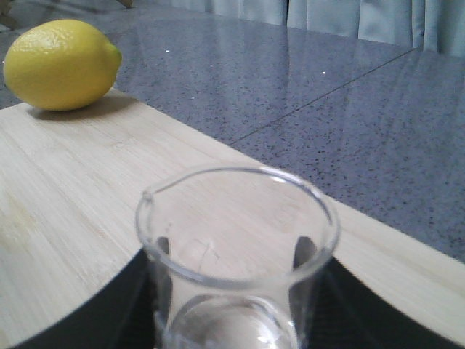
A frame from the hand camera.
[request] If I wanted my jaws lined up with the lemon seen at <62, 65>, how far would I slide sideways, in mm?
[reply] 119 mm to the left
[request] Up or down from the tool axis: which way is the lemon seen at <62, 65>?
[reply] up
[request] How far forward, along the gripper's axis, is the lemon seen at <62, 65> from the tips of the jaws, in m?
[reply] 0.162 m
